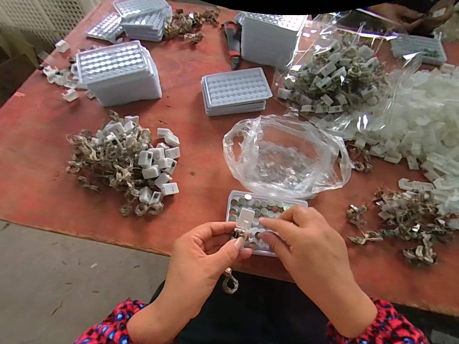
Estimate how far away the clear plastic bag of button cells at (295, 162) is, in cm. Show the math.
Opposite edges: (222, 146), (352, 167)
Physical span parallel to the image plane: about 23.9 cm
Apparent span = sqrt((352 - 222)^2 + (167 - 146)^2) = 132 px
Focal length: about 220 px
Distance from the camera = focal length * physical span / apparent span = 220 * 23.9 / 132 = 39.8 cm
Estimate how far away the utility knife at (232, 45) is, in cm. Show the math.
Opposite edges: (227, 21), (237, 68)
Physical span parallel to the image plane: about 12.7 cm
Apparent span = sqrt((237 - 227)^2 + (68 - 21)^2) = 48 px
Distance from the camera = focal length * physical span / apparent span = 220 * 12.7 / 48 = 58.2 cm
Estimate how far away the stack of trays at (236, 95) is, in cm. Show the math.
Opposite edges: (203, 98), (270, 88)
Physical span parallel to the image plane: about 14.9 cm
Apparent span = sqrt((270 - 203)^2 + (98 - 88)^2) = 68 px
Distance from the camera = focal length * physical span / apparent span = 220 * 14.9 / 68 = 48.2 cm
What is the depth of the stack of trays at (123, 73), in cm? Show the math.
Opposite edges: (79, 82), (156, 67)
Physical span parallel to the image plane: about 16.8 cm
Apparent span = sqrt((156 - 79)^2 + (82 - 67)^2) = 78 px
Distance from the camera = focal length * physical span / apparent span = 220 * 16.8 / 78 = 47.4 cm
